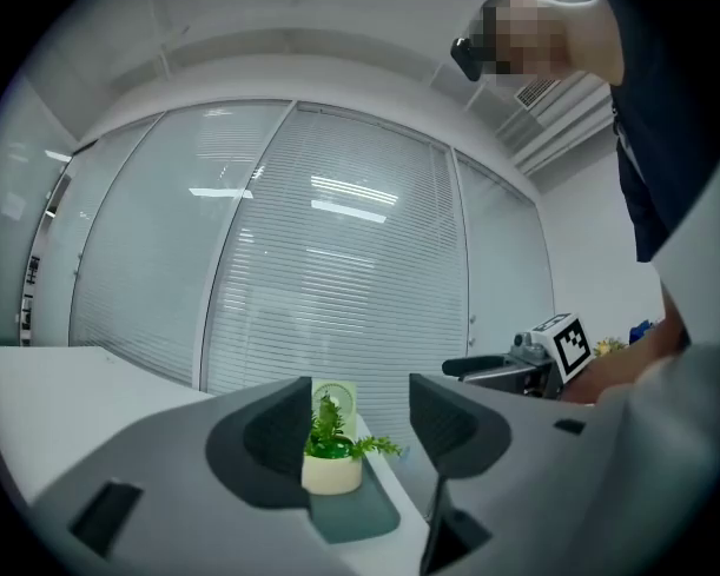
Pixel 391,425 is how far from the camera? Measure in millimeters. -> 505 mm.
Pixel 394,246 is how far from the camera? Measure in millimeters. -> 631 mm.
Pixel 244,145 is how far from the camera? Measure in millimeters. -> 607 mm.
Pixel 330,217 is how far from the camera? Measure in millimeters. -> 616 mm.
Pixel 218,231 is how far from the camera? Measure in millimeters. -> 539 mm.
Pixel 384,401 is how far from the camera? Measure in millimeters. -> 520 mm.
